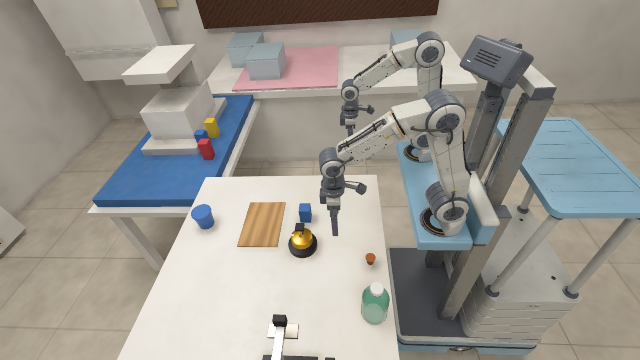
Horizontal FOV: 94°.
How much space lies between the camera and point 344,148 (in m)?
0.753

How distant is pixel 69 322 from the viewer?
6.241 feet

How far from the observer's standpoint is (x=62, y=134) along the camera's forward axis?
309.8 cm

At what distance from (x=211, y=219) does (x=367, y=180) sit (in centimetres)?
78.9

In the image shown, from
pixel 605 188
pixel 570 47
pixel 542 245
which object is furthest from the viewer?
pixel 570 47

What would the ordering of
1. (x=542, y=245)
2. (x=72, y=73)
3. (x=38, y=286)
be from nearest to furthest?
(x=542, y=245) < (x=38, y=286) < (x=72, y=73)

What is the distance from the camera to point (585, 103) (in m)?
3.312

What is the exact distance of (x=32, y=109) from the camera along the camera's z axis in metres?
2.805

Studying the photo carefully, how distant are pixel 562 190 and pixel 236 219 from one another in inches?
49.49

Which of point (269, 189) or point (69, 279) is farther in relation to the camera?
point (69, 279)

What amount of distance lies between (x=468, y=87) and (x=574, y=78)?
178.7 centimetres

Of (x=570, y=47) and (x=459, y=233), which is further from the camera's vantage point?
(x=570, y=47)

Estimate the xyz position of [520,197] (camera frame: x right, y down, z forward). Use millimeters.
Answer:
(1598, 139, 2394)

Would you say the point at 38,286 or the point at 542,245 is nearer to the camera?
the point at 542,245

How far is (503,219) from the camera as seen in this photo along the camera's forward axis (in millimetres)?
993

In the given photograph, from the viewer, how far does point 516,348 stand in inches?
58.56

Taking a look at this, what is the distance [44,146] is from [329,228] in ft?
10.419

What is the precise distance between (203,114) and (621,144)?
3.647 meters

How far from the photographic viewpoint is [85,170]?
305.4 centimetres

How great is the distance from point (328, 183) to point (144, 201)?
1.259 m

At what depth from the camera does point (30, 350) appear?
1793mm

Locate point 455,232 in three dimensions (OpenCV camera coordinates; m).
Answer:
(0.427, 0.165, 0.947)

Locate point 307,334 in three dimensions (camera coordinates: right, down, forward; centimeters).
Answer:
(-4.3, 52.9, 102.8)
